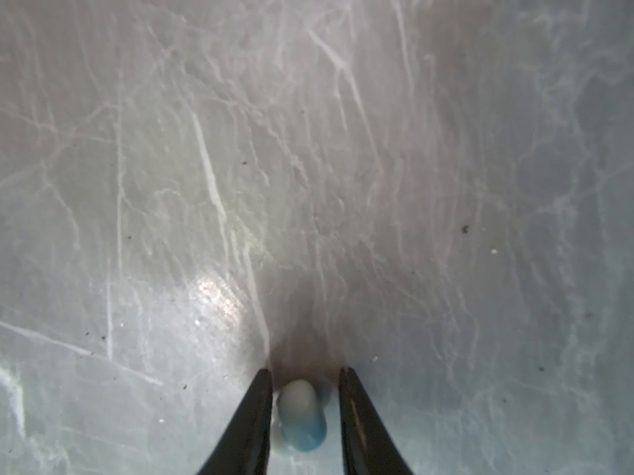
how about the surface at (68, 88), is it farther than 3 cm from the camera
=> Yes
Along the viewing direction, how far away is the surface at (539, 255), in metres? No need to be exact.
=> Approx. 0.09 m
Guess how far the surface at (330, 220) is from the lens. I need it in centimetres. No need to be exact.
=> Approx. 9 cm
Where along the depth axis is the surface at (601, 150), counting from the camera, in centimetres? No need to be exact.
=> Approx. 8 cm
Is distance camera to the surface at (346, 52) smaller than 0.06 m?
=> No
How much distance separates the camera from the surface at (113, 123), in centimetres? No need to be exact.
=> Approx. 8 cm
